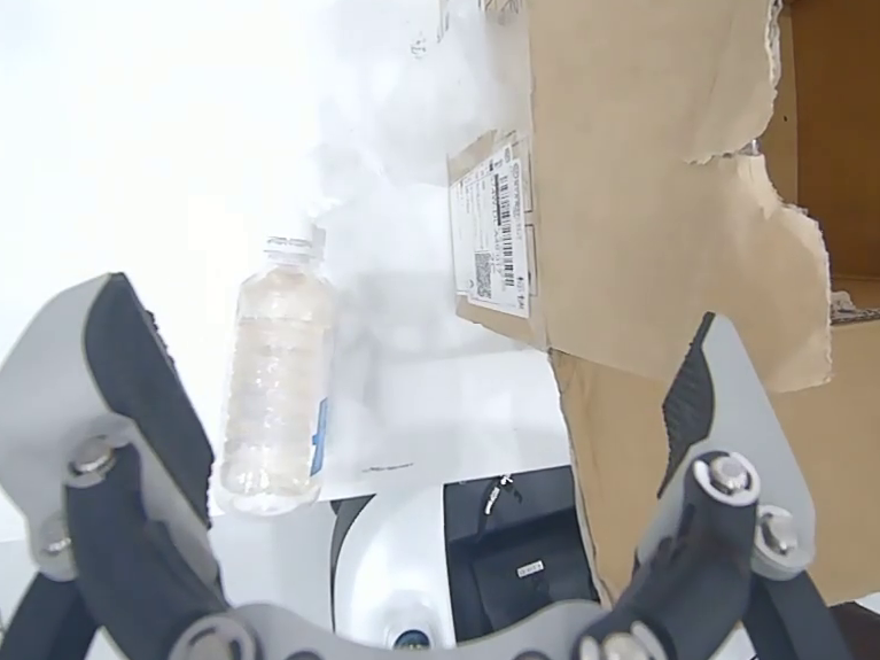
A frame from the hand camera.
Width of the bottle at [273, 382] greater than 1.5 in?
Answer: yes
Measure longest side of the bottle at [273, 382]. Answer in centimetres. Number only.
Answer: 16.8
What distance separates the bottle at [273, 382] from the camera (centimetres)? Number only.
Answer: 33.0
